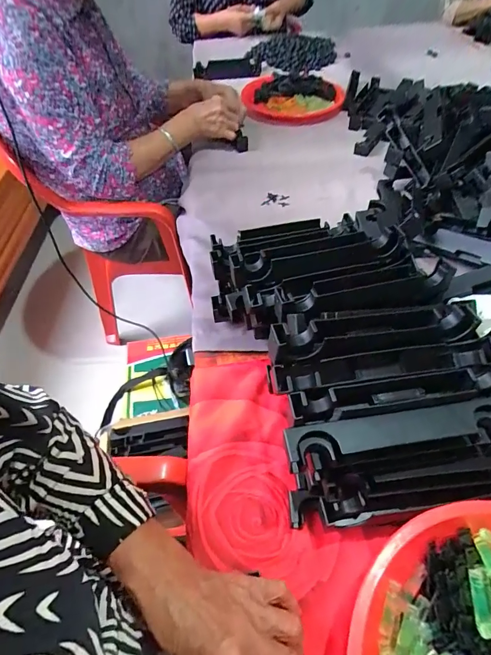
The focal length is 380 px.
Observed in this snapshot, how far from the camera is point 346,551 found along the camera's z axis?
35.8cm

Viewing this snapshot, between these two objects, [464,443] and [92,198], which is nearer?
[464,443]

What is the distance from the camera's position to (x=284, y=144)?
35.11 inches

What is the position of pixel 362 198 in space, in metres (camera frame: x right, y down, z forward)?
(0.230, -0.255, 0.750)

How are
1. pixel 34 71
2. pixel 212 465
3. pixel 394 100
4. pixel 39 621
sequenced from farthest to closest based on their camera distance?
pixel 394 100, pixel 34 71, pixel 212 465, pixel 39 621

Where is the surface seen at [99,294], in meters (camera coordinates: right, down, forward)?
(-0.424, -0.095, 1.101)

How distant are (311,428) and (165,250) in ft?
2.323

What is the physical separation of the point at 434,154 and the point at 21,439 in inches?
27.97

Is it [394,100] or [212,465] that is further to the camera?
[394,100]

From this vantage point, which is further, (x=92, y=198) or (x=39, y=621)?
(x=92, y=198)

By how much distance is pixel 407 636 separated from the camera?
0.294 metres

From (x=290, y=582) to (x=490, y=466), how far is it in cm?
20.4

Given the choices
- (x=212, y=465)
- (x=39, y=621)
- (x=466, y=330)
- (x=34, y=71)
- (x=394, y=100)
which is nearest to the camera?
(x=39, y=621)

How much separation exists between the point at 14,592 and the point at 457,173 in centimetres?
72.8

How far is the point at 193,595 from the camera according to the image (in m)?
0.288

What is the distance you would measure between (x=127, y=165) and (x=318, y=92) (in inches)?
23.52

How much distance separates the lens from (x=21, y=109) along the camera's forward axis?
0.670 m

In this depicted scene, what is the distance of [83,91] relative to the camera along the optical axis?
681 millimetres

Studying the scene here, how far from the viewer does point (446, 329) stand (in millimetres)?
366

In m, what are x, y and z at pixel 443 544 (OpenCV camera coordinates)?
(0.168, 0.185, 0.324)

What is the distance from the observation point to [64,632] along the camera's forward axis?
19.9cm

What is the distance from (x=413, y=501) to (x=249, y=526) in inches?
6.16

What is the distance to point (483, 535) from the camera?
31.9 cm
